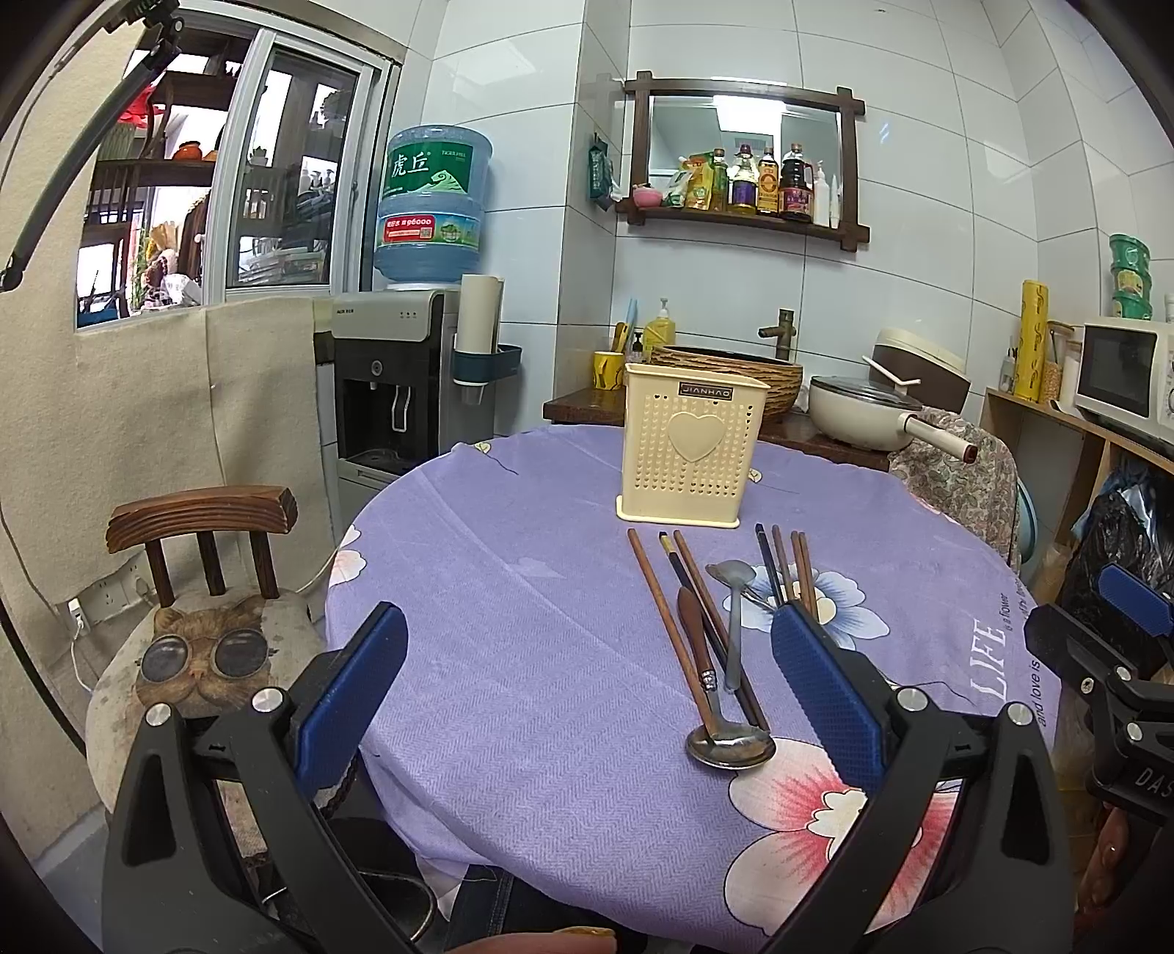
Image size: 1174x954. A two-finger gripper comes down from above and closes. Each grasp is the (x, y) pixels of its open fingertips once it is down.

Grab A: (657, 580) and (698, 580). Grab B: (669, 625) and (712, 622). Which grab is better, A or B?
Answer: B

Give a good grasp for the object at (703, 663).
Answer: [[670, 638], [718, 638]]

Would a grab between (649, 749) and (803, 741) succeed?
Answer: Yes

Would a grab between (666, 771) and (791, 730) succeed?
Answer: Yes

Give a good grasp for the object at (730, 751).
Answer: [[674, 759], [784, 746]]

